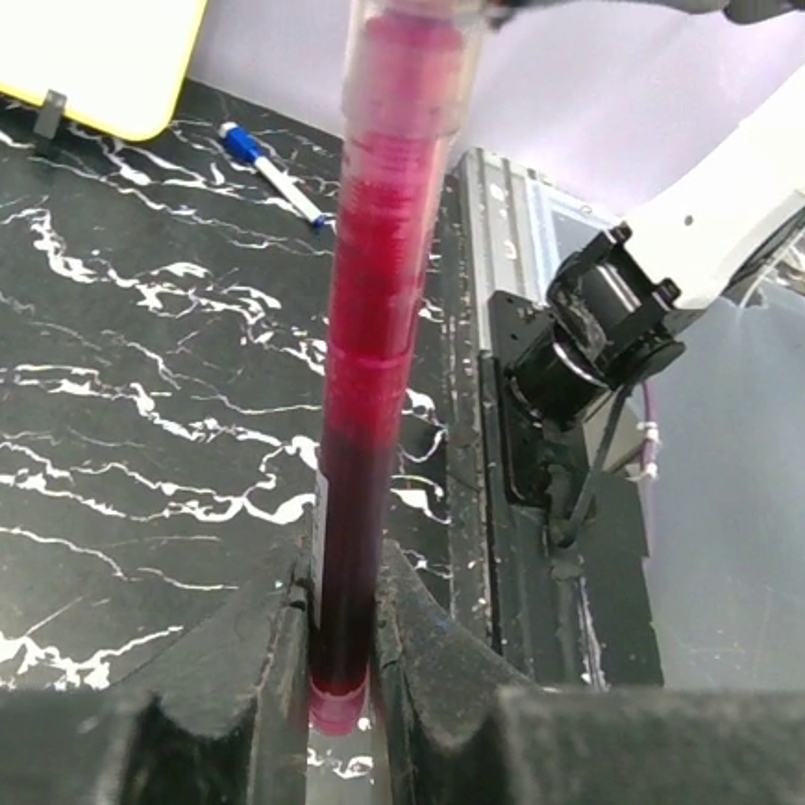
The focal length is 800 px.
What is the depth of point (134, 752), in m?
0.039
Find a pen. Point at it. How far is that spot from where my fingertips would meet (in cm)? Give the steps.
Where the fingertips would meet: pixel (339, 547), depth ≈ 14.9 cm
Pen: pixel (237, 139), depth ≈ 61.5 cm
Ahead = object depth - fingertip depth = 61.5 - 14.9 = 46.6 cm
Right of the fingertips ≈ -8.6 cm
Down from the fingertips ≈ -25.8 cm
Straight-line distance = sqrt(ahead^2 + right^2 + down^2) = sqrt(46.6^2 + (-8.6)^2 + (-25.8)^2) = 54.0 cm
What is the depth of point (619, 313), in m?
0.488
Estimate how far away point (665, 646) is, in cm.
52.6
